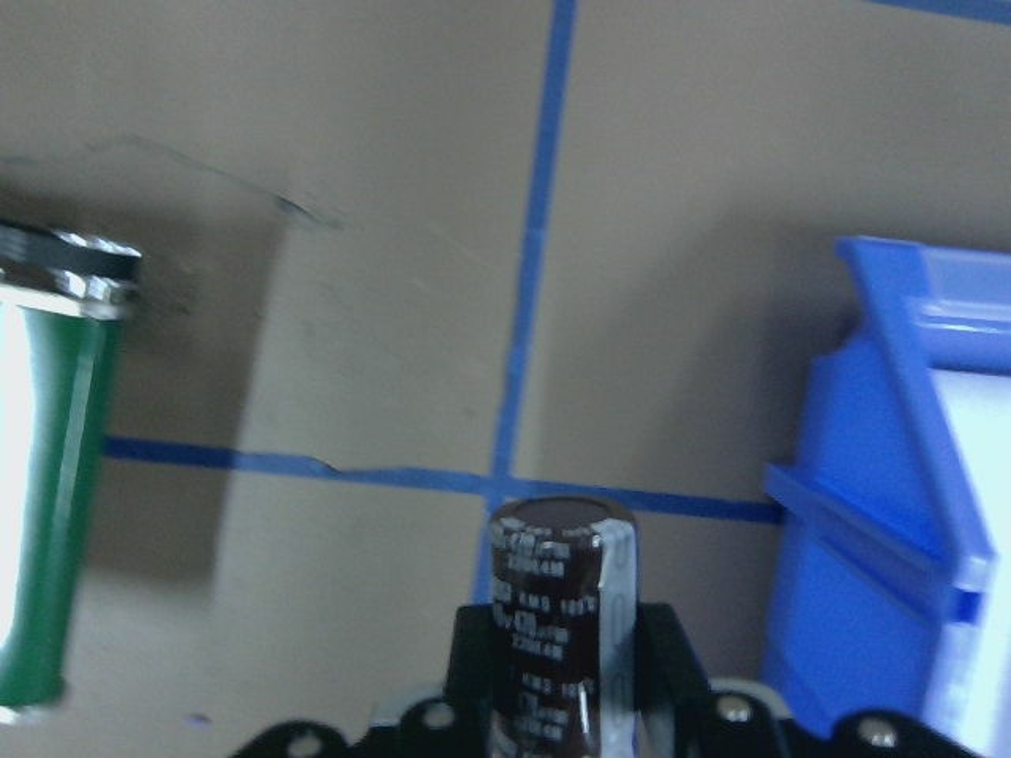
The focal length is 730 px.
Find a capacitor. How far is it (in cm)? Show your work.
Location: (563, 551)
Edge pixels: (493, 626), (634, 626)
Apparent size = 634 - 493 = 141 px
True size: about 2.7 cm
Depth = focal length * true size / apparent size = 730 * 2.7 / 141 = 14.0 cm
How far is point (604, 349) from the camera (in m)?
0.33
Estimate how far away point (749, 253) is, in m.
0.33
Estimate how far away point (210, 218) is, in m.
0.31
